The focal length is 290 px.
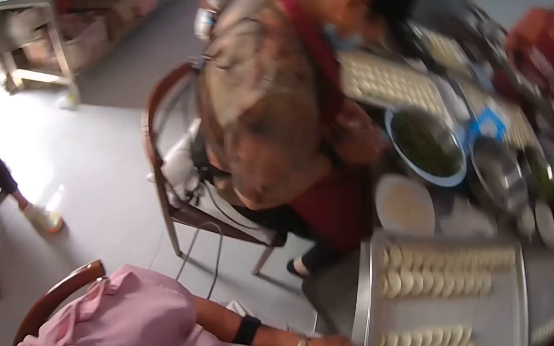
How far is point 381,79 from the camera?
1.021 metres

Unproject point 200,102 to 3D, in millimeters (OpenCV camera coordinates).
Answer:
(-154, -146, 562)

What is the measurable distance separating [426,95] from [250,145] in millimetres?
899

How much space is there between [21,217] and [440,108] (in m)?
1.905

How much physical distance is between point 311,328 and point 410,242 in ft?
1.728

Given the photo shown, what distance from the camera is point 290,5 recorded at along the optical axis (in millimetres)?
421

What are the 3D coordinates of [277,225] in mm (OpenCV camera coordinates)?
(4, 140, 764)

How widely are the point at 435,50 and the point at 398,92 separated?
0.634 m

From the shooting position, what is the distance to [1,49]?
4.015 feet

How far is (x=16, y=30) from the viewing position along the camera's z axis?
43.74 inches

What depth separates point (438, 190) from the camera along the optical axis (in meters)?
0.745

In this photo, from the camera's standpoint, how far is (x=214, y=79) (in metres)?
0.493

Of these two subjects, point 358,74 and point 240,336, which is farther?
point 358,74

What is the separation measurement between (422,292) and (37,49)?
2190 millimetres

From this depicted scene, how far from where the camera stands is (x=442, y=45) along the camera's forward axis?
142.2 cm

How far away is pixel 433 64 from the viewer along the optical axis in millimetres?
1194

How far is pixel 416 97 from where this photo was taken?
1.007 meters

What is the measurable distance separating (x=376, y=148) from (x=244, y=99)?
0.405m

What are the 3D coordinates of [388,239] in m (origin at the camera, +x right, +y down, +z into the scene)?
(0.259, 0.155, 0.618)
